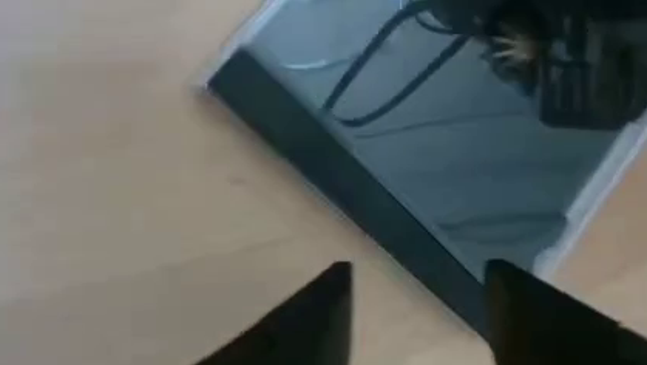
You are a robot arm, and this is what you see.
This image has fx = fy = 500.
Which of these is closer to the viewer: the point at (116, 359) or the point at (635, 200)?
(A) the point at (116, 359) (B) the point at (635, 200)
(A) the point at (116, 359)

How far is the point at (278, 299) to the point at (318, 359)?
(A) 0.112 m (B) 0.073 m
(B) 0.073 m

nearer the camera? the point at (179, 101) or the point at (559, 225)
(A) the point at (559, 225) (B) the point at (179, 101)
(B) the point at (179, 101)

